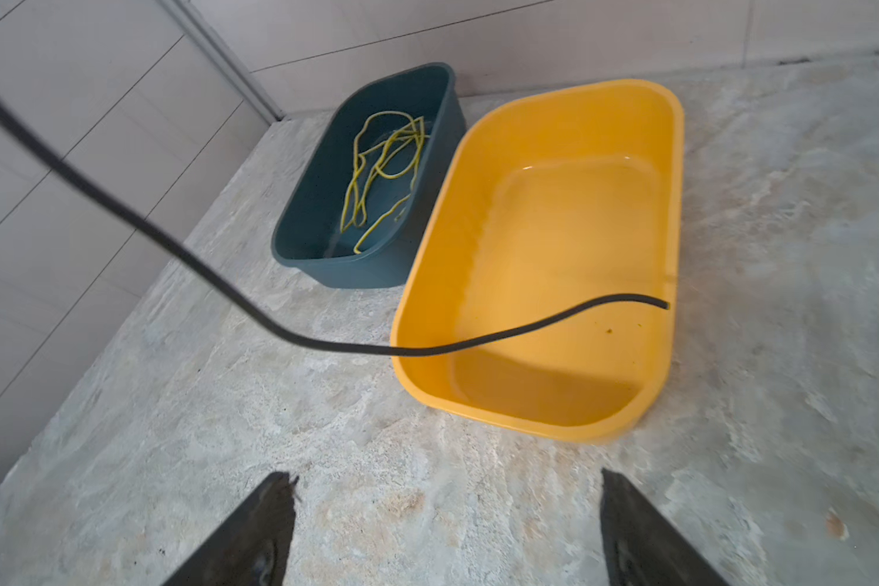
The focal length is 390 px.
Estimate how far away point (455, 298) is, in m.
0.32
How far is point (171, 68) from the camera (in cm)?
64.7
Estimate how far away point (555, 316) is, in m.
0.28
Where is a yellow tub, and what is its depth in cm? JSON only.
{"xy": [552, 229], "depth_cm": 32.7}
